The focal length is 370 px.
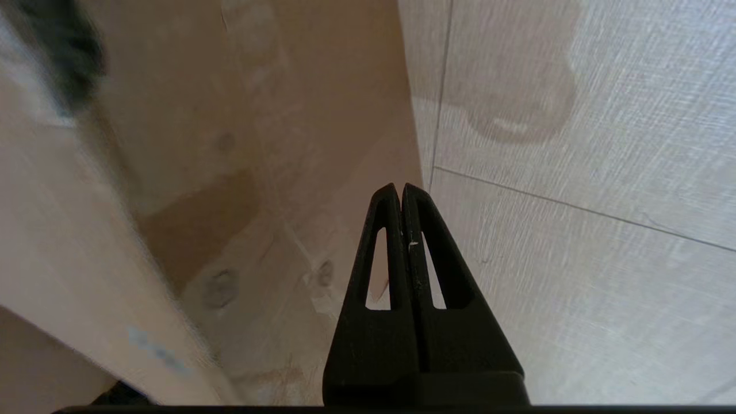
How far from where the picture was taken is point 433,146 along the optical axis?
0.202 m
